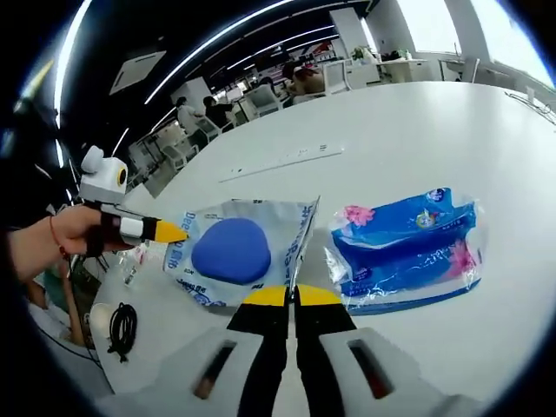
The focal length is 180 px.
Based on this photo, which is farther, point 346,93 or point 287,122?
point 346,93

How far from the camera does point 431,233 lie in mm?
106

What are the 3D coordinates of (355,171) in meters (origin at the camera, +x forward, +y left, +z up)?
(0.250, -0.099, 0.046)

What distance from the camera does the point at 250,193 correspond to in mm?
321

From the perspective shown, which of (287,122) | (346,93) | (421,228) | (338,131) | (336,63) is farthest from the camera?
(336,63)

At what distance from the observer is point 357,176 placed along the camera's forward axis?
9.45 inches

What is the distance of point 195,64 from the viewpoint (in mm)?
3585

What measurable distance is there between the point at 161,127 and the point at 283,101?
13.756 feet

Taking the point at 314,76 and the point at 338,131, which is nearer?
the point at 338,131

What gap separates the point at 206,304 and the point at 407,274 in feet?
0.638

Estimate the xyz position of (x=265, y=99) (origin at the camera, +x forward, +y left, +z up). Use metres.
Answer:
(2.280, 0.301, 1.459)

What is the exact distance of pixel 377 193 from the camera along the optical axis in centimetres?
20.3

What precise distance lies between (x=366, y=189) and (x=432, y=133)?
0.204 meters

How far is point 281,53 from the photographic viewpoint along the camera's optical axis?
2310mm

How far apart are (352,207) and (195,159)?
850 mm

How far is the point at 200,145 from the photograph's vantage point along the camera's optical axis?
9.762 ft

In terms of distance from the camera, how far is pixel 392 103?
1.340ft
